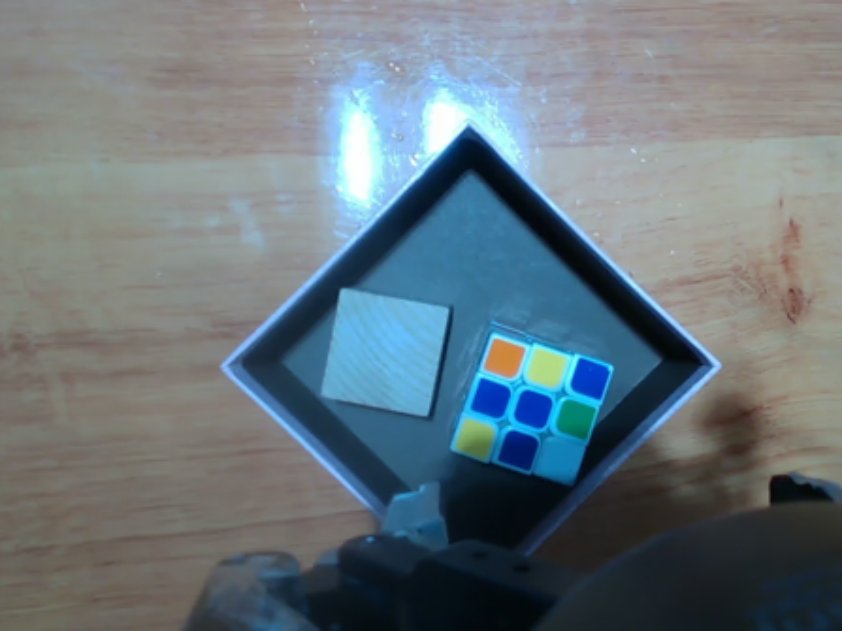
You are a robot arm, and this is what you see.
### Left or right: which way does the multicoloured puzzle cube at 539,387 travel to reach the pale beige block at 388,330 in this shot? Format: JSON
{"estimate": "left"}

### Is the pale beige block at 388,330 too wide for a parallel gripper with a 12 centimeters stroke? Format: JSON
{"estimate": false}

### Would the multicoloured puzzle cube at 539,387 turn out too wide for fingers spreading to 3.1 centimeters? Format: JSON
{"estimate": true}

